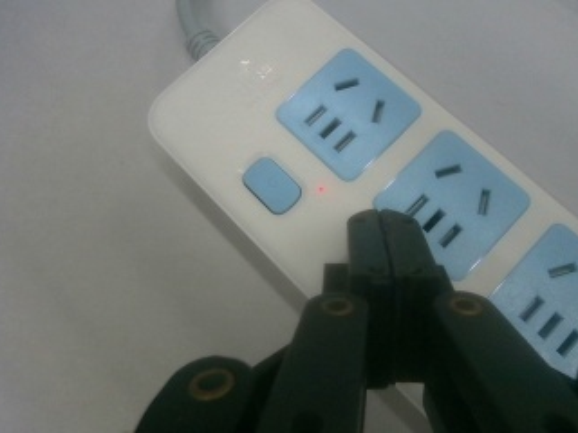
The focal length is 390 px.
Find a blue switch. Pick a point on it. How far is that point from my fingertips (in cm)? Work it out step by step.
Where the fingertips would meet: at (375, 239), depth ≈ 11.2 cm
Blue switch: at (271, 186), depth ≈ 11.8 cm
Forward = object depth − fingertip depth = 11.8 − 11.2 = 0.6 cm
Right of the fingertips ≈ -3.0 cm
Down from the fingertips ≈ -1.5 cm
Straight-line distance = √(forward² + right² + down²) = √(0.6² + (-3.0)² + (-1.5)²) = 3.4 cm
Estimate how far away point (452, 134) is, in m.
0.12
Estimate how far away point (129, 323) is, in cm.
13.9
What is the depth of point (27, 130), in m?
0.16
